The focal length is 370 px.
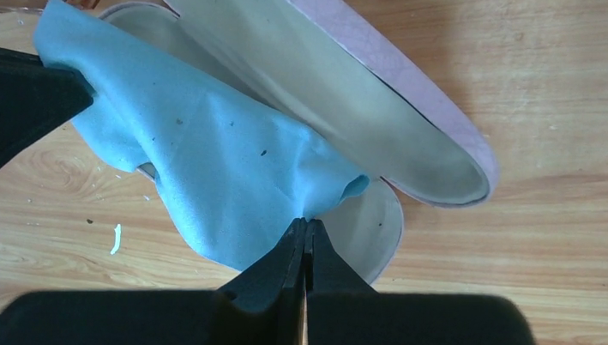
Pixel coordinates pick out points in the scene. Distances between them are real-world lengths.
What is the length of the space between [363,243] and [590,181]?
96 mm

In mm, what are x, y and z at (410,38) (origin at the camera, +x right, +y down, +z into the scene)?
(41, -52, 141)

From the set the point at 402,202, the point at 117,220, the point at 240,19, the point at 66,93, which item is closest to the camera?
the point at 66,93

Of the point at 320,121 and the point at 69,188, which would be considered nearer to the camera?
the point at 320,121

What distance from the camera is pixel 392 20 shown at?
0.14 meters

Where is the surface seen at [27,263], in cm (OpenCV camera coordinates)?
(-22.9, 7.5, 31.5)

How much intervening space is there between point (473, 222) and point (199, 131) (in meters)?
0.13

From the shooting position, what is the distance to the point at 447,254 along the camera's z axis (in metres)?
0.18

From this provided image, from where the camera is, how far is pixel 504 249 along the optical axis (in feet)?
0.55

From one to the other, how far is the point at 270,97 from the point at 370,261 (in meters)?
0.08

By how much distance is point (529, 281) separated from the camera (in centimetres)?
17.0

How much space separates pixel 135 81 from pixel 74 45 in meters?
0.02

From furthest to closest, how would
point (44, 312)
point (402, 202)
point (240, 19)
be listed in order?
point (402, 202), point (240, 19), point (44, 312)

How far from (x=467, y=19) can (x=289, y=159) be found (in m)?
0.09

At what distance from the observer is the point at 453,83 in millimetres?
143

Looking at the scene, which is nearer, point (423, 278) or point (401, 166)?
point (401, 166)

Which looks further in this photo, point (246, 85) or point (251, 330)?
point (246, 85)

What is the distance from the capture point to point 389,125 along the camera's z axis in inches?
5.46

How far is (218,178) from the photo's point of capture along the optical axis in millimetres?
145

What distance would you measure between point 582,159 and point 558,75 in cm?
3.6

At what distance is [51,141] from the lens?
237 mm

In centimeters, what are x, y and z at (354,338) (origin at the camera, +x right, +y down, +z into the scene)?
(0.4, 1.4, 3.1)

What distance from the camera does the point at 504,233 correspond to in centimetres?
16.4
